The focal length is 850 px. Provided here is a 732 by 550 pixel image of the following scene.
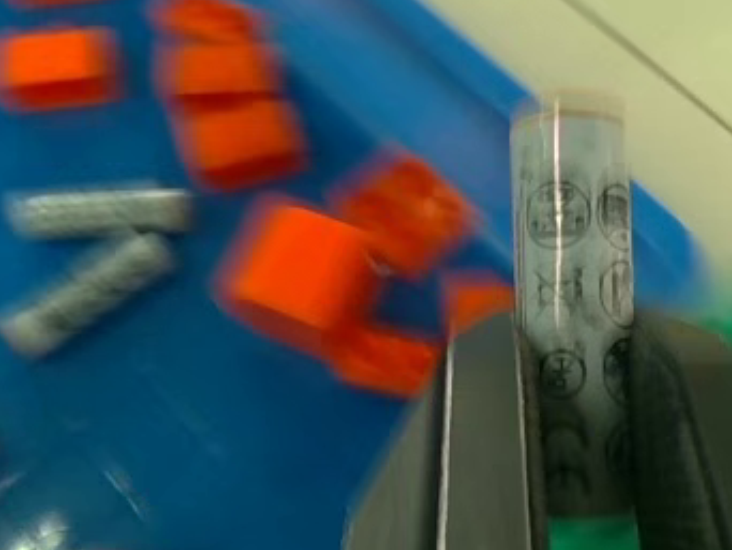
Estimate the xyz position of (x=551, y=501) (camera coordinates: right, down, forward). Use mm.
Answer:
(19, 23, 83)

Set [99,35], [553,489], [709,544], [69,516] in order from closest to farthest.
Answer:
[709,544], [553,489], [69,516], [99,35]

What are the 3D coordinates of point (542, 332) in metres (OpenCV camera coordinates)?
(0.019, 0.006, 0.088)

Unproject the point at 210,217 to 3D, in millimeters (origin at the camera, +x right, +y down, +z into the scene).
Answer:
(-47, -18, 263)

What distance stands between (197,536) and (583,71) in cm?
20.1

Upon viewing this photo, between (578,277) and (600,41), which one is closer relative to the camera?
(578,277)

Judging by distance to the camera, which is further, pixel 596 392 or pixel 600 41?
pixel 600 41

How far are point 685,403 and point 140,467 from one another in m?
0.19

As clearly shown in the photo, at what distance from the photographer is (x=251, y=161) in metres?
0.26

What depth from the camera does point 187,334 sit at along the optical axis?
0.25m

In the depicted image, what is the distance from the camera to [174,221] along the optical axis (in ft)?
0.85

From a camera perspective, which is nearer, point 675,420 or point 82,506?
point 675,420

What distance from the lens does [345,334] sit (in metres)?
0.23

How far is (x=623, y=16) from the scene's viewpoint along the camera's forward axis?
31.4 centimetres

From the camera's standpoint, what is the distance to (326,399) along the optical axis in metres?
0.24

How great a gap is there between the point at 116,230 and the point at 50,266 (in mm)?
24

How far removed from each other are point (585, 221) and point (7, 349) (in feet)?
0.68

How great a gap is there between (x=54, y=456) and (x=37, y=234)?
69 mm

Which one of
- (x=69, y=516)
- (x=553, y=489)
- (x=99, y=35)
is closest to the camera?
(x=553, y=489)

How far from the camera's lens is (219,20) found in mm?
284

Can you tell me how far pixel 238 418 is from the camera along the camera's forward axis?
0.779ft

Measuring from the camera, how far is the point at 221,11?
28.6cm

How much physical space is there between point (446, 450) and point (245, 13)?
244 mm
